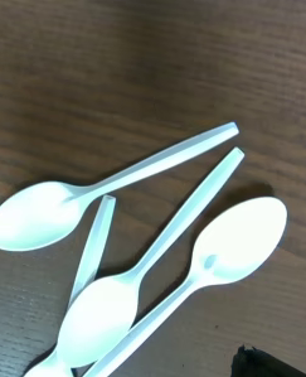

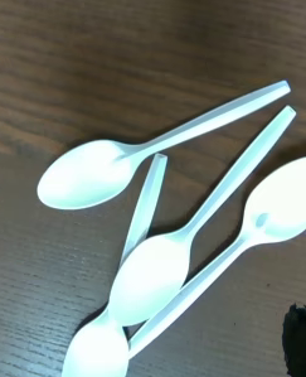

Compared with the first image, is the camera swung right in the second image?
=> No
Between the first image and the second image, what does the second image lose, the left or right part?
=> Right
